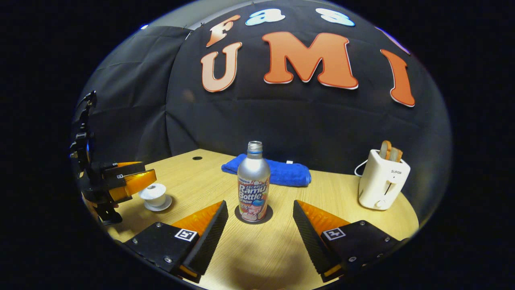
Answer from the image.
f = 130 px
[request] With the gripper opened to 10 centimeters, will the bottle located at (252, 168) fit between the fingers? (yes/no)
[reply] yes
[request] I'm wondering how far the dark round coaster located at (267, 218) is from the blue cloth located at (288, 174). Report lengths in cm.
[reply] 17.8
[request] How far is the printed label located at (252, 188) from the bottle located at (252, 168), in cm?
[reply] 3.4
